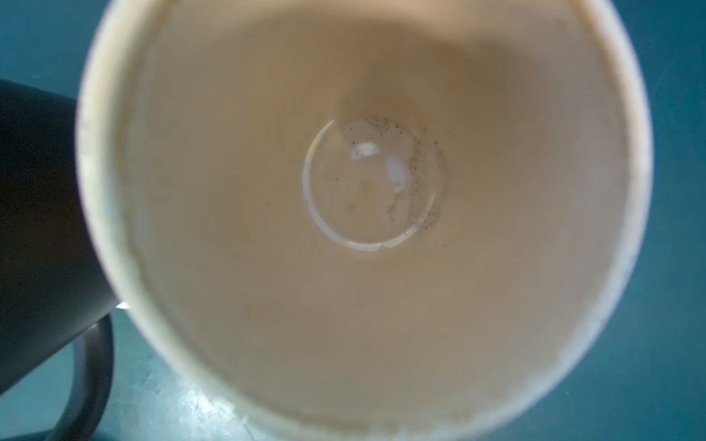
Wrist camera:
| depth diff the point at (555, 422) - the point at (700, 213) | 2.8 centimetres |
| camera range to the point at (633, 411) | 18.2 centimetres |
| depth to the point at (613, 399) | 18.1 centimetres |
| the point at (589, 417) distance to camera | 18.4 centimetres |
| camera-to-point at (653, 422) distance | 18.2 centimetres |
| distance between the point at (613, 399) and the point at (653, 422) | 3.0 centimetres |
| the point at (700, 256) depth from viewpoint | 16.2 centimetres |
